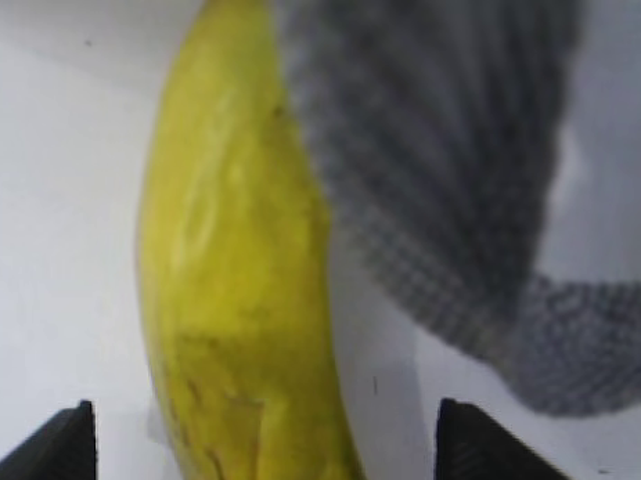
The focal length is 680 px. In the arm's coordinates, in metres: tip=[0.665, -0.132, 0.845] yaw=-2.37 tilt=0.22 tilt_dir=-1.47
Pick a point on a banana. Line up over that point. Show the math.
Banana: at (240, 372)
Going straight down, the gripper lands at: (265, 449)
Error right in the image ~ -0.004 m
Error up in the image ~ 0.015 m
Image right, in the arm's axes = (cos(yaw), sin(yaw)) = (cos(-2.37), sin(-2.37)) = (-0.717, -0.697)
Image up, in the arm's axes = (-sin(yaw), cos(yaw)) = (0.697, -0.717)
Move = error right * image right + error up * image up = -0.004 * (-0.717, -0.697) + 0.015 * (0.697, -0.717) = (0.013, -0.008) m
Target = tip + move = (0.665, -0.132) + (0.013, -0.008) = (0.678, -0.140) m
Length of the move = sqrt(0.013**2 + (-0.008)**2) = 0.015 m
Lined up to begin with (within 0.02 m)? 0.015 < 0.02, so yes
